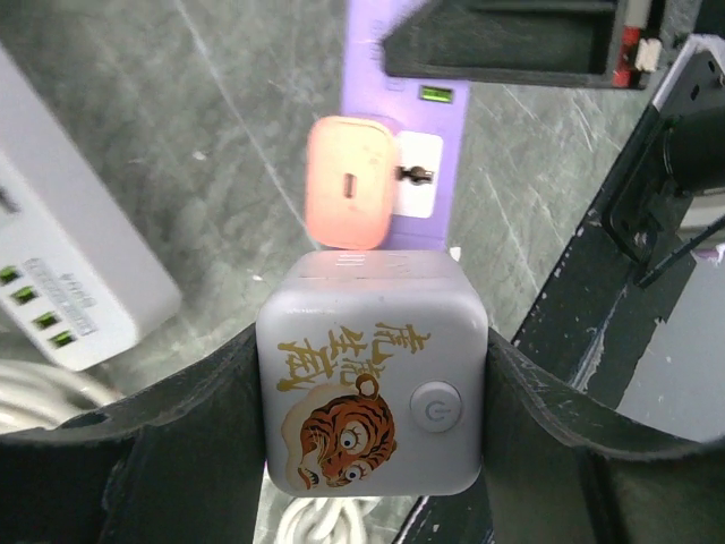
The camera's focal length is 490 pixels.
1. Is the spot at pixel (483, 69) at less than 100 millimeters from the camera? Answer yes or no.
no
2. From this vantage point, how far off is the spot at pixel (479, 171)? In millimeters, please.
Approximately 320 millimeters.
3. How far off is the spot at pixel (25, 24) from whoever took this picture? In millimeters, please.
Looks like 228 millimeters.
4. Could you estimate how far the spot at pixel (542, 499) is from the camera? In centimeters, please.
Approximately 7.1 centimeters.
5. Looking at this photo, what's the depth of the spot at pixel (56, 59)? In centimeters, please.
Looks like 23.2 centimeters.
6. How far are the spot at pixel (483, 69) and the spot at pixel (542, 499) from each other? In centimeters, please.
The distance is about 14.5 centimeters.
